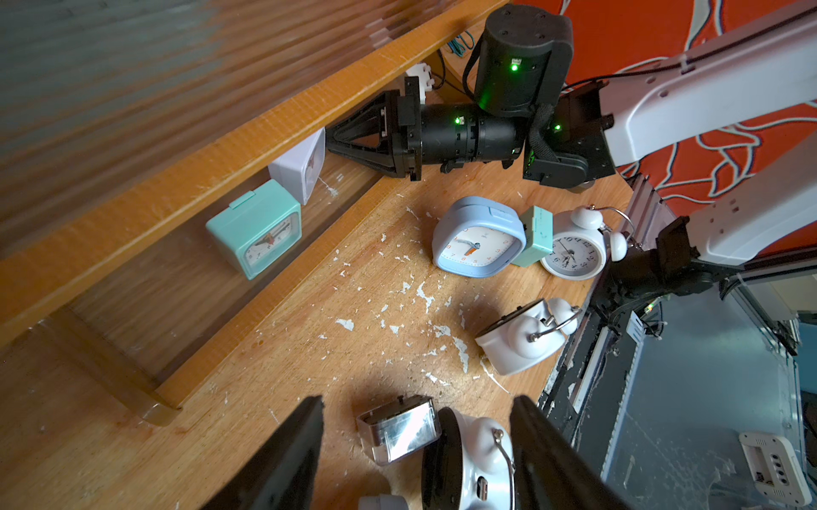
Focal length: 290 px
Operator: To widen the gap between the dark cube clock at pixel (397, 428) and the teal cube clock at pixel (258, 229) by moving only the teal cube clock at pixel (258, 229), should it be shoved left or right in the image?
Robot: left
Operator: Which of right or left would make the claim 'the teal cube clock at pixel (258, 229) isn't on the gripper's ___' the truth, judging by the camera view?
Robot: right
